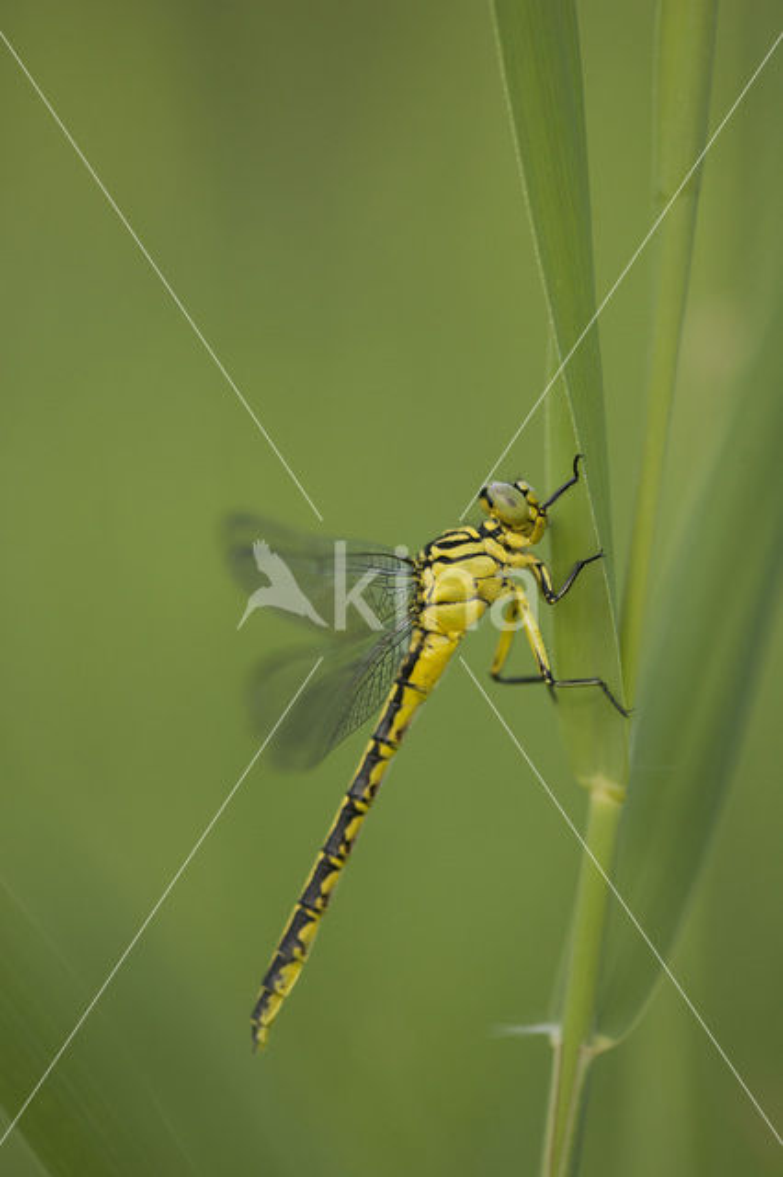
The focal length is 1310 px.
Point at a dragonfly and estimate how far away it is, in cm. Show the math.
Position in the image: (394, 664)
Edges: (256, 1045), (581, 455)
Apparent size = √((581 - 256)² + (1045 - 455)²) = 674 px
Actual size ≈ 5.9 cm
Distance = focal length × actual size / apparent size = 1310 × 5.9 / 674 = 11.5 cm
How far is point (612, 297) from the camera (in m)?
0.121
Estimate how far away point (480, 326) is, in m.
0.126
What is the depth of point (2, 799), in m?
0.106
